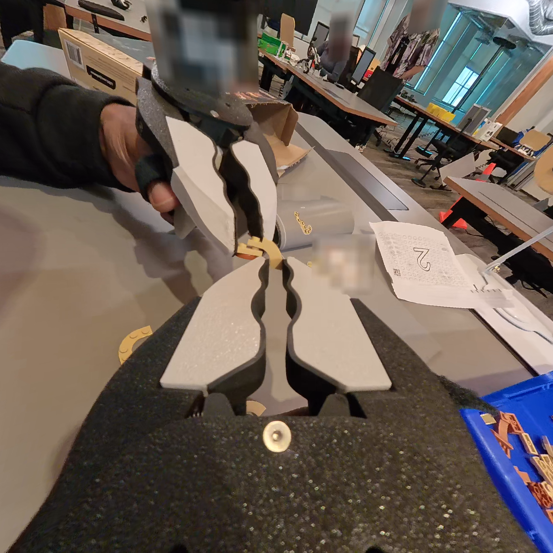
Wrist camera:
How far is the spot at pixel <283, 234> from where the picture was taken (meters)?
0.262 meters
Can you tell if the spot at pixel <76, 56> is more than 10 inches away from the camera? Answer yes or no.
yes
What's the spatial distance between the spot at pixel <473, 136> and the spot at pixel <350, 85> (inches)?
73.4 inches
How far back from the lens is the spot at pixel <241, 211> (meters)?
0.177 meters
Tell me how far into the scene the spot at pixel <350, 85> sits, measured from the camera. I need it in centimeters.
310.1 centimeters
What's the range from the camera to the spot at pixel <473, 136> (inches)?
127.5 inches
